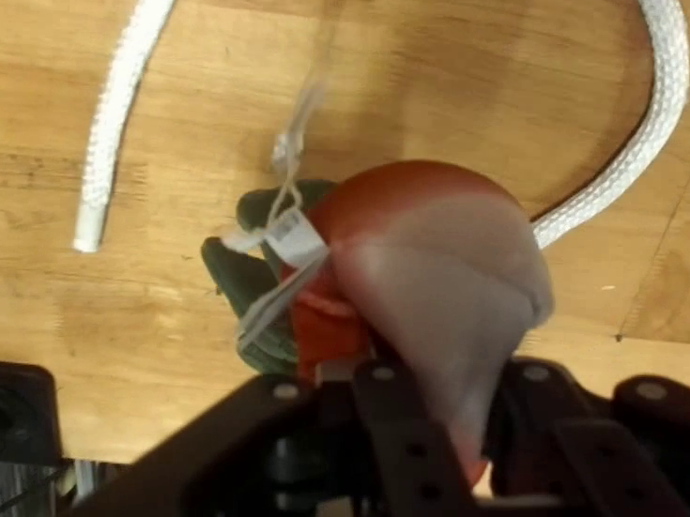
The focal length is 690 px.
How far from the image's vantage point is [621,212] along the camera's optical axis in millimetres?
356

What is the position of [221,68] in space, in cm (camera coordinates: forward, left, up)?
(30.8, 5.6, 8.6)

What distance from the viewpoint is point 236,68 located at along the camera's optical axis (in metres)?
0.308

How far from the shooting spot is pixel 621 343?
40.3 centimetres

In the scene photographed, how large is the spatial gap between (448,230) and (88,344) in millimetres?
302

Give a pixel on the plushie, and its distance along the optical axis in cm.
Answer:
(444, 247), 15.2 cm

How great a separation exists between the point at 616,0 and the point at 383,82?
102mm

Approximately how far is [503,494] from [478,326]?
33mm

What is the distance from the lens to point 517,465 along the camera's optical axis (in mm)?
126

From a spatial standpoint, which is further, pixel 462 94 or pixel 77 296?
pixel 77 296

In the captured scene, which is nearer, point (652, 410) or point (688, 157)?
point (652, 410)

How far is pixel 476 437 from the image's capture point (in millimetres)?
136

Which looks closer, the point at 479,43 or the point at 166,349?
the point at 479,43

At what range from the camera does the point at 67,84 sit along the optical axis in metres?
0.310

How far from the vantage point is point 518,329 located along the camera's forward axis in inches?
5.90

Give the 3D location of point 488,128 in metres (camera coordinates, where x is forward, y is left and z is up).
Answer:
(0.329, -0.067, 0.061)

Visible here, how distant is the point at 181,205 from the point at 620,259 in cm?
23.0

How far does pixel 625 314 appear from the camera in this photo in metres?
0.392
